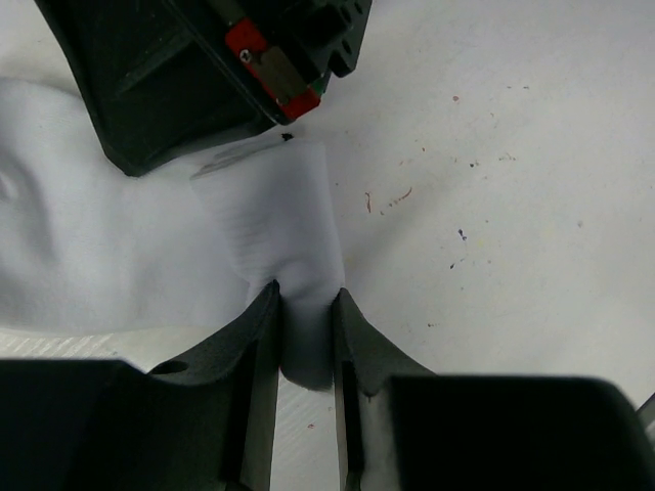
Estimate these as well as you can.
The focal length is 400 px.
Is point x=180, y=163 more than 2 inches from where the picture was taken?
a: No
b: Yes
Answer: b: Yes
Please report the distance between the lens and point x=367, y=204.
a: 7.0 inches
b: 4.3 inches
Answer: a: 7.0 inches
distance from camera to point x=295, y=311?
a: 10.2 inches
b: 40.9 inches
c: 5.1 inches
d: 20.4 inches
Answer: c: 5.1 inches
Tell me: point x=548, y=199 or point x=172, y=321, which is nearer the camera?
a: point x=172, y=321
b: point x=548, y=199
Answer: a: point x=172, y=321
